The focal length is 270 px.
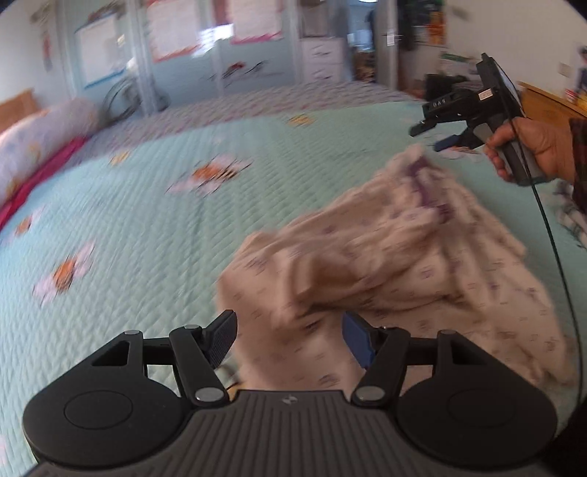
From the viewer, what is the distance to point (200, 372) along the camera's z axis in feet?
0.23

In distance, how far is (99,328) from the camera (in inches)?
9.92

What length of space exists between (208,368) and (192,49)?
236.9 cm

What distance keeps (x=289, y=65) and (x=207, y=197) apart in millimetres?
2006

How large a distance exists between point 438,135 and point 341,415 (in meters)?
0.75

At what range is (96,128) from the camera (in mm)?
1135

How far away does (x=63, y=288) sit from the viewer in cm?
30.4

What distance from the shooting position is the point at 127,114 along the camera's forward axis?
1.84 metres

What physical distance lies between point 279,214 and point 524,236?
1.193 feet

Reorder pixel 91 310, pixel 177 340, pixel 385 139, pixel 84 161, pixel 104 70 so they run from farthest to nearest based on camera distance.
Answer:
pixel 104 70 → pixel 84 161 → pixel 385 139 → pixel 91 310 → pixel 177 340

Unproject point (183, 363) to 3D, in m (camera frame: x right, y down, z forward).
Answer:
(-0.032, 0.034, 0.074)

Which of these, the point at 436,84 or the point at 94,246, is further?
the point at 436,84

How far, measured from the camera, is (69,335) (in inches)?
9.59

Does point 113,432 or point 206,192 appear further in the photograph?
point 206,192

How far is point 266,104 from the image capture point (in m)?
0.97

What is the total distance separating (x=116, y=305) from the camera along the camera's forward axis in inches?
10.92

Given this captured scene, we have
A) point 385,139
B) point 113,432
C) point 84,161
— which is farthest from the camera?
point 84,161

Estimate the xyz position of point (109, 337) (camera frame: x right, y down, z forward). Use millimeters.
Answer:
(-197, 93, 243)

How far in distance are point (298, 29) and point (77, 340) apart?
2.37 meters

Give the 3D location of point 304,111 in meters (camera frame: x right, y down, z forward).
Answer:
(0.046, -0.460, 0.817)

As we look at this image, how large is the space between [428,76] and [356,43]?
1.27m

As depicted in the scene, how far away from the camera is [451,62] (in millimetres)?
1502

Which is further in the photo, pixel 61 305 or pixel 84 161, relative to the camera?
pixel 84 161
